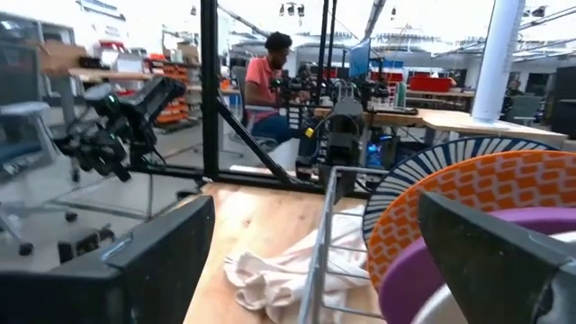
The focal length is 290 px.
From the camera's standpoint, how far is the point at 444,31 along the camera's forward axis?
4.410 meters

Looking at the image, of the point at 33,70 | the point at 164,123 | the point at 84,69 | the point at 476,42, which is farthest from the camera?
the point at 164,123

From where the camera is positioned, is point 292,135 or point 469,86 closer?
point 292,135

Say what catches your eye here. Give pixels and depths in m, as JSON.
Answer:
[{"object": "person", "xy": [265, 76], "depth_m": 2.693}]

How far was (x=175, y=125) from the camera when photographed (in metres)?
5.313

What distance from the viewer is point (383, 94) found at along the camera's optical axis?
98.63 inches

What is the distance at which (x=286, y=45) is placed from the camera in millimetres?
2685

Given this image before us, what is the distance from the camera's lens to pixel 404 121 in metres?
2.289

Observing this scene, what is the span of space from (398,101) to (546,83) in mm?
3560

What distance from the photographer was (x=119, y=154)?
749 millimetres

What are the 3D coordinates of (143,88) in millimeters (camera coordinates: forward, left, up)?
(896, 445, 227)

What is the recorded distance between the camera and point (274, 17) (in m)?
4.504

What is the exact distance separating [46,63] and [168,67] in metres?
2.496

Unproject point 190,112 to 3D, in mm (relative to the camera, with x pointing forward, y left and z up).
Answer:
(5619, 1872, 965)

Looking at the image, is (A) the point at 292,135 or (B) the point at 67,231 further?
(A) the point at 292,135

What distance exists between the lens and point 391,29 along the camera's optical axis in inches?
180.22

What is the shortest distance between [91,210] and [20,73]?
3.500ft

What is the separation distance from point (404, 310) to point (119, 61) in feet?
12.410
